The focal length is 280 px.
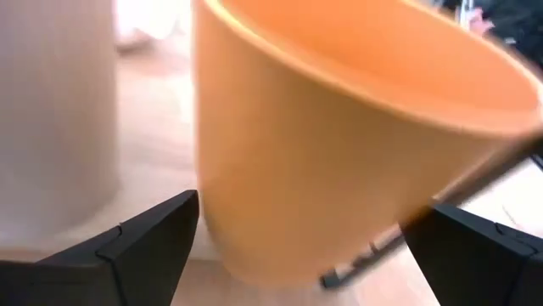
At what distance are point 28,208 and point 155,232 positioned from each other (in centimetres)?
5.4

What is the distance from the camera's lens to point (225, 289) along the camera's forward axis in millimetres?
146

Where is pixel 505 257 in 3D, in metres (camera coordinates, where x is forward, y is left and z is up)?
(0.062, -0.053, -0.023)

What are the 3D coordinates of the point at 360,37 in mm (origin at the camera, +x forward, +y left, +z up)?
(94, -30, 40)

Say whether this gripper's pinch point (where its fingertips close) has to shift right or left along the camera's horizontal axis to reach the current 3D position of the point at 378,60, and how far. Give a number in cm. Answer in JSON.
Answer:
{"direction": "right", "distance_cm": 2.7}

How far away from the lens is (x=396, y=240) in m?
0.111

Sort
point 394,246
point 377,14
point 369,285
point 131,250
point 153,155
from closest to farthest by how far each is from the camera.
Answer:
1. point 131,250
2. point 377,14
3. point 394,246
4. point 153,155
5. point 369,285

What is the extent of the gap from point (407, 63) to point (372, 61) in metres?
0.012

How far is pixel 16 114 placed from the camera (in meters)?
0.071

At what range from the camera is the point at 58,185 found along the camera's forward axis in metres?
0.093

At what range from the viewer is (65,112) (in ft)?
0.270

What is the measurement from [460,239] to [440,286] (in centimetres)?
1.9

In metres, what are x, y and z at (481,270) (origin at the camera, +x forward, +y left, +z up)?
(0.068, -0.052, -0.029)

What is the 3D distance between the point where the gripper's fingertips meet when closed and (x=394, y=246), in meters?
0.044

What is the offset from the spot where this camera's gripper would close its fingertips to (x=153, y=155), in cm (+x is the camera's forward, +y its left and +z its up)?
(3.1, 7.2, 1.9)

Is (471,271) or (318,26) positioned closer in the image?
(471,271)

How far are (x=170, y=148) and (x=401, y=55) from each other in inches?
4.58

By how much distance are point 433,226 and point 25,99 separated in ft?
0.396

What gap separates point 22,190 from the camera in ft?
0.281

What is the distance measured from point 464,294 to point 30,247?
5.63 inches

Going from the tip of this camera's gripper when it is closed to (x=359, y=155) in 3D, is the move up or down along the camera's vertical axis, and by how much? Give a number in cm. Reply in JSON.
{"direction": "up", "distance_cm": 1.9}

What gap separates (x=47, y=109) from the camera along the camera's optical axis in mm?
77

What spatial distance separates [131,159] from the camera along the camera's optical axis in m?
0.135

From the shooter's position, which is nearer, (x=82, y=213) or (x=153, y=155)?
(x=82, y=213)

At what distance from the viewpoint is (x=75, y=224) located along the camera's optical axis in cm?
10.8

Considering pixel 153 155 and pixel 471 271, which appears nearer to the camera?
pixel 471 271

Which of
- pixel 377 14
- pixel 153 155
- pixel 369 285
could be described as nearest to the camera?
pixel 377 14
